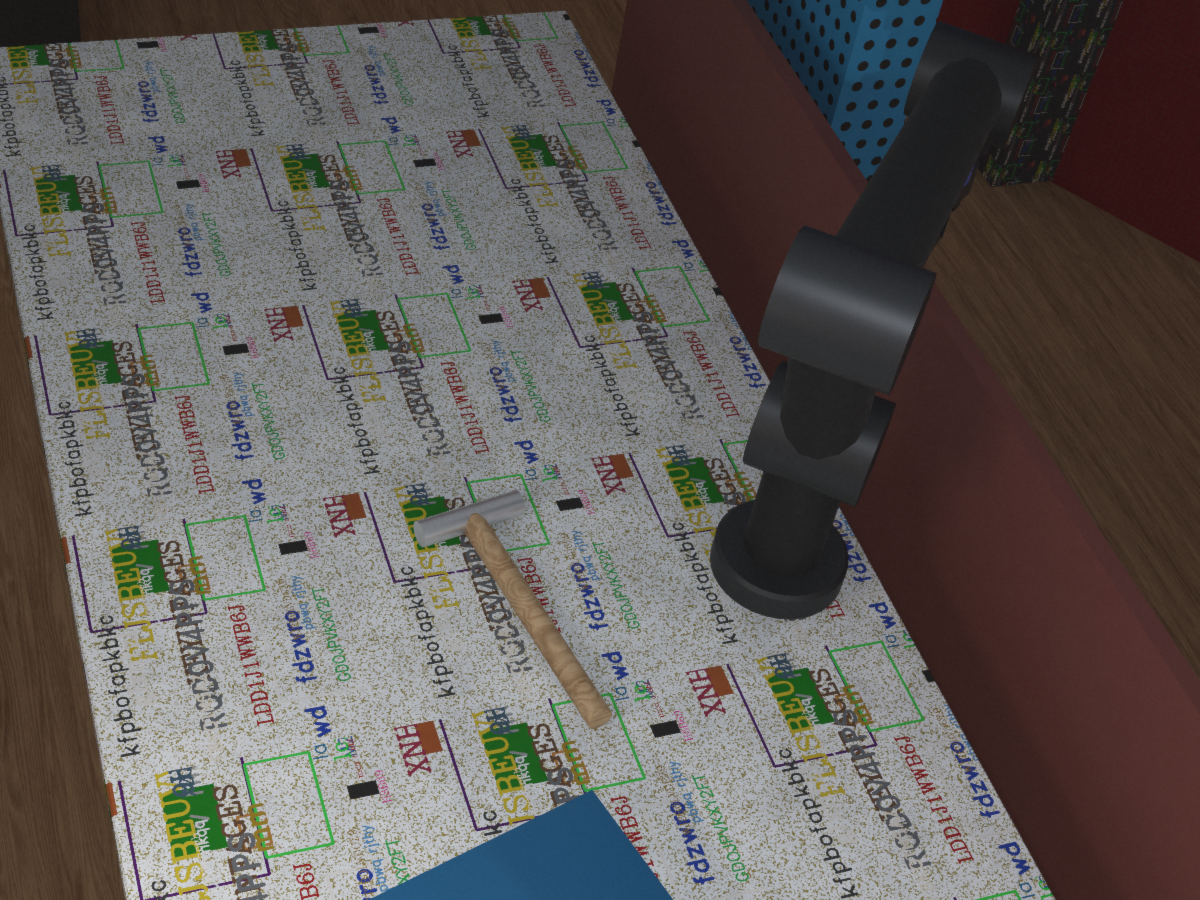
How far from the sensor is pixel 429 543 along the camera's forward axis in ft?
5.840

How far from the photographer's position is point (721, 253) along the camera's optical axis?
2340 millimetres

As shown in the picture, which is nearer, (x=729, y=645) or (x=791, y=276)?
(x=791, y=276)

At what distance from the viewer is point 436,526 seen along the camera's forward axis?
1779 millimetres

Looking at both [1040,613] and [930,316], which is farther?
[930,316]

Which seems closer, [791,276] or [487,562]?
[791,276]

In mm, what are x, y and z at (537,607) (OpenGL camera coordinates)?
(-59, -148, -1726)

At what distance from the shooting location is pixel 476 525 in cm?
178.7

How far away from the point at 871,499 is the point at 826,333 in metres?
0.649

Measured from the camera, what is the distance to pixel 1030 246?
3.583 m

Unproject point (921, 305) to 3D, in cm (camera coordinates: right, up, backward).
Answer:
(24.6, 11.1, -140.7)

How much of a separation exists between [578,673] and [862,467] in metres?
0.319

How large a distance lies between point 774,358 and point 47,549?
1.170 meters

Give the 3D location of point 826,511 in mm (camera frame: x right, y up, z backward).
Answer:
(213, -58, -1724)

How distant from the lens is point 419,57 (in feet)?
7.758

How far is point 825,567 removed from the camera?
5.905 feet

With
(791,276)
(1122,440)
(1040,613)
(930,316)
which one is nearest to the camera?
(791,276)

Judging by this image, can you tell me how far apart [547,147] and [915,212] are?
31.69 inches

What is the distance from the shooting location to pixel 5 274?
10.230ft

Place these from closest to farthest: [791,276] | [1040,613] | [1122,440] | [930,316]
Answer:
[791,276] → [1040,613] → [930,316] → [1122,440]

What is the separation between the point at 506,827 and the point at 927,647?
0.588 meters

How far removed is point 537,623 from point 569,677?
0.066m

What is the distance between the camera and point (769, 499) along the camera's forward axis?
1.733 m
